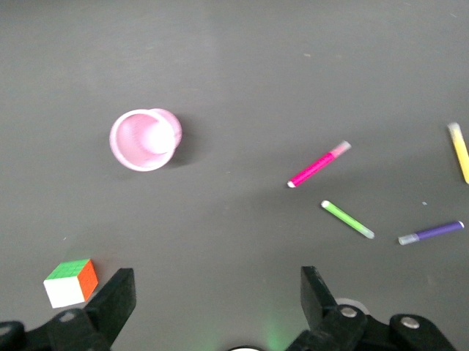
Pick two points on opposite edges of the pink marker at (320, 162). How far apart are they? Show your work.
True size ≈ 13.9 cm
Edges: (288, 186), (348, 143)
Size in pixels = √((348 - 288)² + (186 - 143)²) = 74 px
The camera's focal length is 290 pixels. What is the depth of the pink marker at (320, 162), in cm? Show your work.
Depth = focal length · true size / size in pixels = 290 · 13.9 / 74 = 54.5 cm
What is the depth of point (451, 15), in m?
0.482
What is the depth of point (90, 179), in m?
0.523
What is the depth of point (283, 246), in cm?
58.5
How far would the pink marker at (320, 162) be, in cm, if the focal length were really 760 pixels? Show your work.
Depth = focal length · true size / size in pixels = 760 · 13.9 / 74 = 142.8 cm
